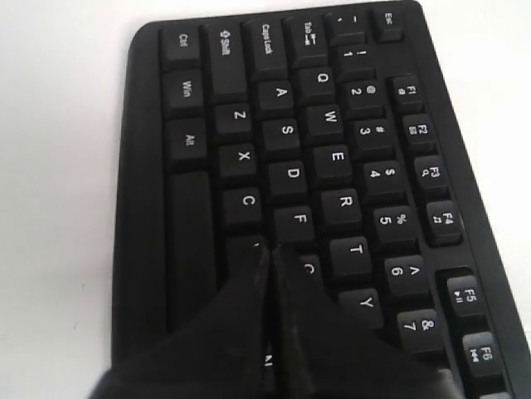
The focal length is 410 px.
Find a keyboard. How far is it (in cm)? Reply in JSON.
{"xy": [299, 128], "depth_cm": 17.3}
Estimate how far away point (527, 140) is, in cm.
19.7
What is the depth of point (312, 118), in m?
0.171
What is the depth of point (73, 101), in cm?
19.2
